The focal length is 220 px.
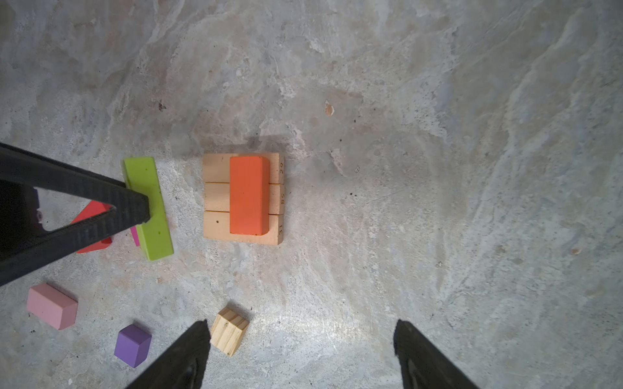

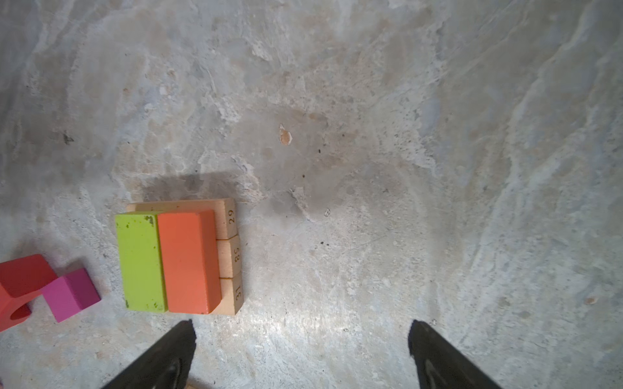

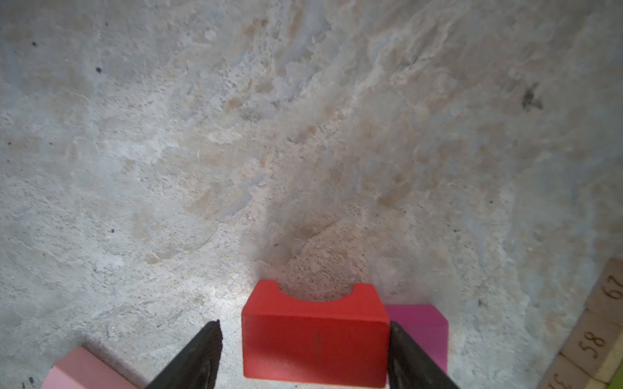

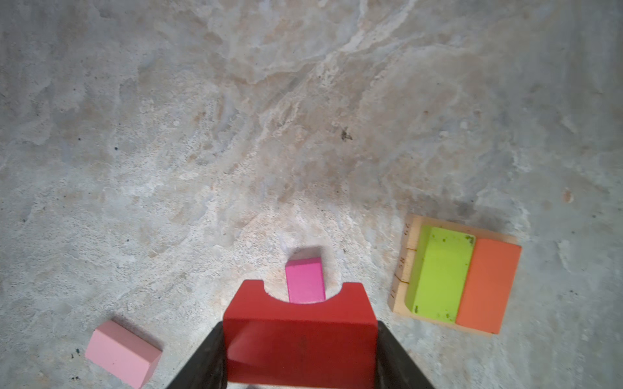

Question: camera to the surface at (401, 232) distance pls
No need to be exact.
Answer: 18 cm

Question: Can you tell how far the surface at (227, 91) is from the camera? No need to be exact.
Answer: 19 cm

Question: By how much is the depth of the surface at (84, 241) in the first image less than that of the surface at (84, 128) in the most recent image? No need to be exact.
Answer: 9 cm

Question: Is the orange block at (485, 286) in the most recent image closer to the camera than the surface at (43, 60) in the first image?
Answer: yes

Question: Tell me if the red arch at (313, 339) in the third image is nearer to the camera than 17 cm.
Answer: yes

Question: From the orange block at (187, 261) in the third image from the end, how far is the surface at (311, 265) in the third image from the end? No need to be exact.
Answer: 8 cm

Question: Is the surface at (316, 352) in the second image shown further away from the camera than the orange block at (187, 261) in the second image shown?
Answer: yes

